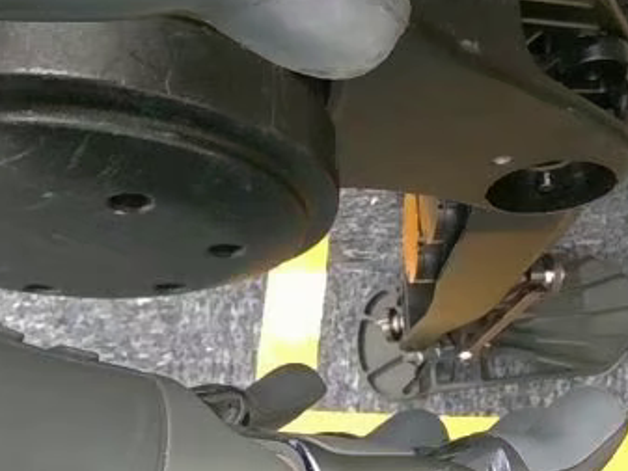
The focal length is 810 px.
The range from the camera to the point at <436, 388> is 68.1 centimeters.
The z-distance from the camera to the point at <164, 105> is 15.0 centimeters.
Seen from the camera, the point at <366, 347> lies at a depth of 70.9 centimeters.
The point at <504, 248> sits 37.9 centimeters from the camera.
